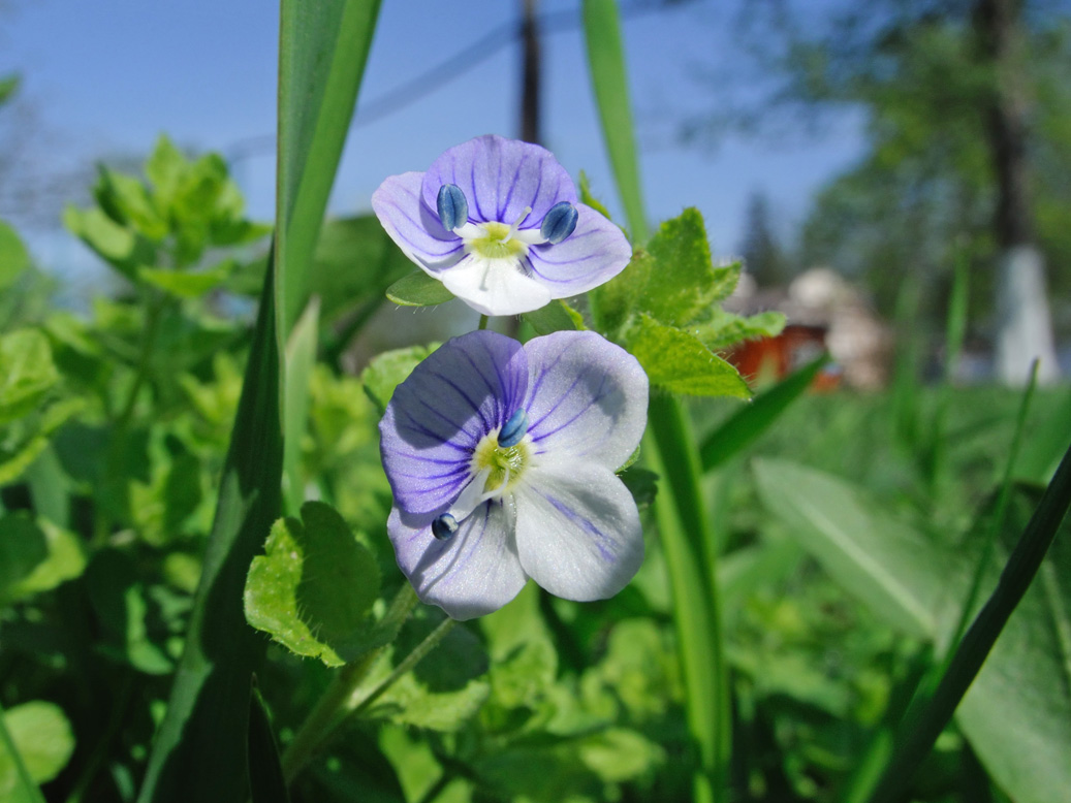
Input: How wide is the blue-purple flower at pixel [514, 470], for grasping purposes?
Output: Approximately 0.4 in
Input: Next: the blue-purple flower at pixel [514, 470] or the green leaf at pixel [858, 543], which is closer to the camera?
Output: The blue-purple flower
